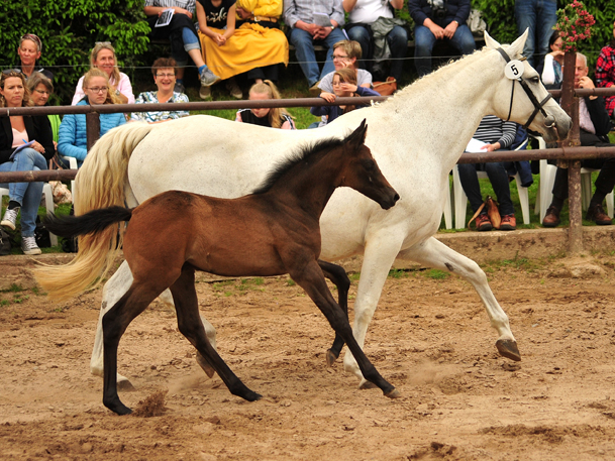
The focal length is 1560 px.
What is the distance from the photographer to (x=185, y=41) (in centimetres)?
1947

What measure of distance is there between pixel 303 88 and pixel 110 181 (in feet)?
39.4

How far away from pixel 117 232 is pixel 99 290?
2.89 metres

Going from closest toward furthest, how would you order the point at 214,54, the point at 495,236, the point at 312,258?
the point at 312,258, the point at 495,236, the point at 214,54

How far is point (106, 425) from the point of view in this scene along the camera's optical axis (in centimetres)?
760

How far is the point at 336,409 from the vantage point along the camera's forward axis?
8226mm

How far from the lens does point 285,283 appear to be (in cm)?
1422

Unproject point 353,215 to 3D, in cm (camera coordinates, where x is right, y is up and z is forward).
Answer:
(28, 9, 956)

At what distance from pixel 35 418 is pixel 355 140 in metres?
2.24

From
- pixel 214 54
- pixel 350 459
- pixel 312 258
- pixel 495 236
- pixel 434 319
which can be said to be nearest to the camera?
pixel 350 459

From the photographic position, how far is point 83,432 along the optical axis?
7.39 meters

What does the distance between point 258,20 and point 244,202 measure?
12.2 metres

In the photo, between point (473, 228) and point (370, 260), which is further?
point (473, 228)

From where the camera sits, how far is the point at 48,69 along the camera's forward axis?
19.5m

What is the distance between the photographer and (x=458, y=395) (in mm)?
8687

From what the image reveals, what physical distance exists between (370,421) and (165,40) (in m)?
13.8

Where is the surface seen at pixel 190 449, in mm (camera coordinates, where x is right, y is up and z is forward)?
(-515, -964, 6876)

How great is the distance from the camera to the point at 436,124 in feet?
32.5

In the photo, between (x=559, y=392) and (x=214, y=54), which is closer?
(x=559, y=392)

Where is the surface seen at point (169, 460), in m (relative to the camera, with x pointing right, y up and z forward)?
(-0.59, -0.98, 6.63)

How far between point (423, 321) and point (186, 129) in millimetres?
3098

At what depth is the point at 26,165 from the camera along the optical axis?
45.9ft

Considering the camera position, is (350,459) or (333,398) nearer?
(350,459)
